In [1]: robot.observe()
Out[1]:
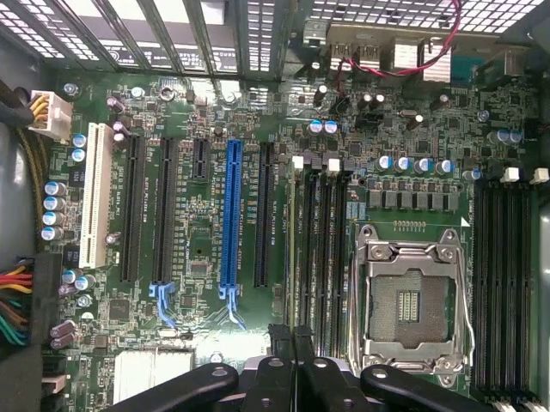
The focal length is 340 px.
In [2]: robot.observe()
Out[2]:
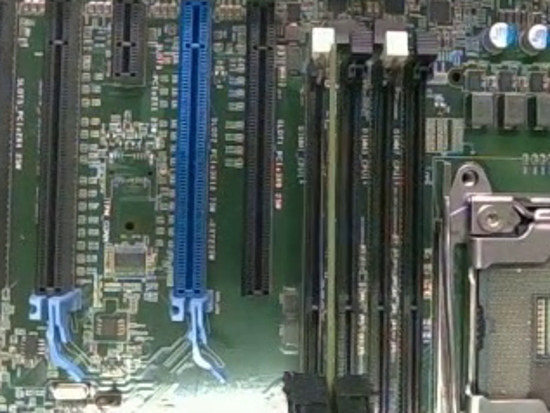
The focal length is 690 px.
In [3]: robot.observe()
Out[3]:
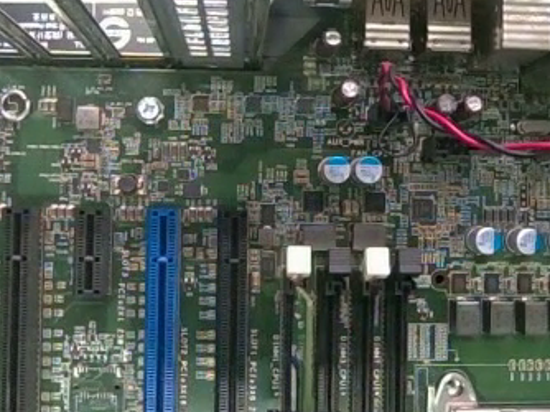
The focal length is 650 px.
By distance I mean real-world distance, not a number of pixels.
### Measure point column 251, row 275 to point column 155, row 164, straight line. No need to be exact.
44 millimetres.

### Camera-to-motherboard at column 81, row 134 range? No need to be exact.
195 millimetres.

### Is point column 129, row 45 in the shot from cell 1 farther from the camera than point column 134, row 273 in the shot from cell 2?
No.

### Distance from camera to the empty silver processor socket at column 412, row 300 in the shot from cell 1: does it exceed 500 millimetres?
No.

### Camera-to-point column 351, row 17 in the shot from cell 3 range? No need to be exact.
189 millimetres.

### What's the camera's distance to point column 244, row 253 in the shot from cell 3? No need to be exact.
195 millimetres.

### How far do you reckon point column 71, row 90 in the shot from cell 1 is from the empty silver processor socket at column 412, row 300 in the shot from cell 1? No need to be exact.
253 millimetres.

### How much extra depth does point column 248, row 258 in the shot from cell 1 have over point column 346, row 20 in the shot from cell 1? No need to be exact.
29 millimetres.

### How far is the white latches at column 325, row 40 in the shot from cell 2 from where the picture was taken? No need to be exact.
198 millimetres.

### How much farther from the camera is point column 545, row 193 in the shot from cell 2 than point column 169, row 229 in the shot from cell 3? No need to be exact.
29 millimetres.

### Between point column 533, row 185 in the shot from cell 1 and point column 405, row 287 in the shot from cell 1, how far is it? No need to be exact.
105 millimetres.

